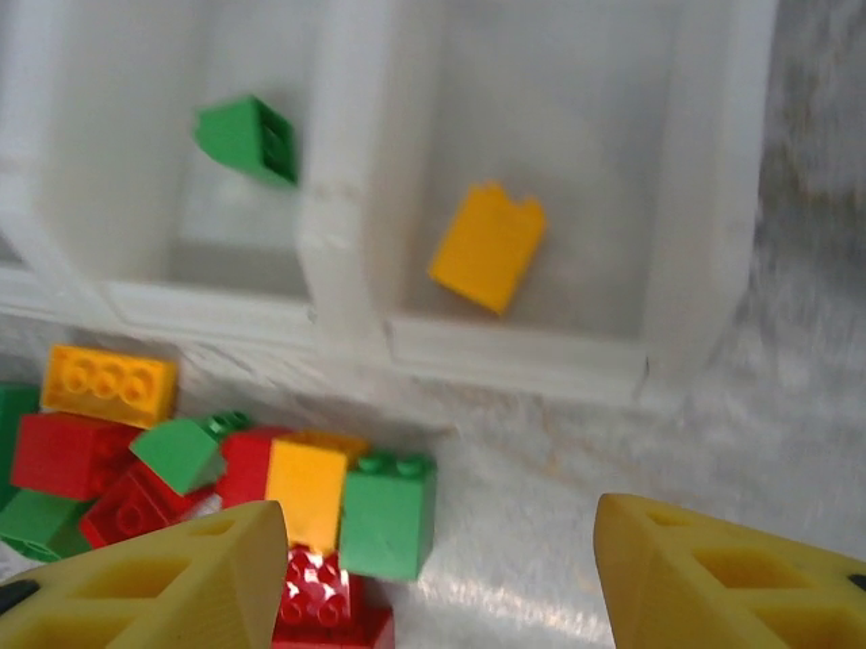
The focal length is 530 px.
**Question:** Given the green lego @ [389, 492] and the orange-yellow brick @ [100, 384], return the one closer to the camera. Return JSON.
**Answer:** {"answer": "green lego"}

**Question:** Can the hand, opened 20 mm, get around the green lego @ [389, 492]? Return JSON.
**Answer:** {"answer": false}

